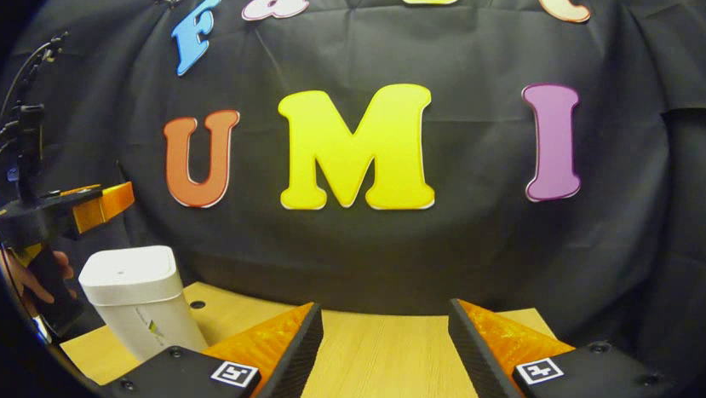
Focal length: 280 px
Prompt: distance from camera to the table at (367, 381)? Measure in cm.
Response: About 42.3 cm

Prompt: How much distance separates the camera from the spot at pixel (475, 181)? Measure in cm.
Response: About 52.9 cm

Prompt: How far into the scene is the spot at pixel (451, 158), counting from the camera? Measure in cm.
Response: About 53.8 cm

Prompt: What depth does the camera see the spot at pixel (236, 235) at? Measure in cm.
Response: About 68.8 cm

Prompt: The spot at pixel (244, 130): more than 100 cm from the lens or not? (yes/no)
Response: No

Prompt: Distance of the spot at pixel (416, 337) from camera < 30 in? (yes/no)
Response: Yes

